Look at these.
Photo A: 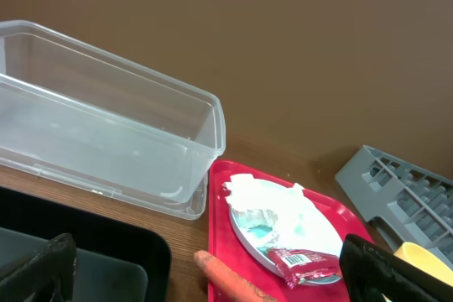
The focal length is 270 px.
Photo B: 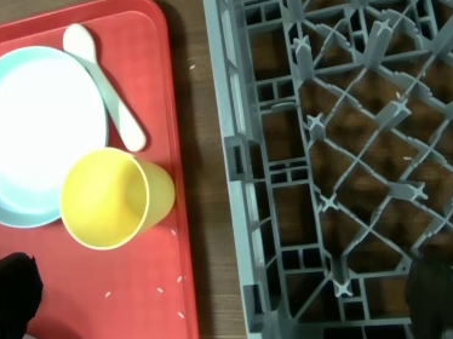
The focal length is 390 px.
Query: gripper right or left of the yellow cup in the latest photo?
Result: Right.
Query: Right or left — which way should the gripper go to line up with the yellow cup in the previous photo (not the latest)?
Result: Right.
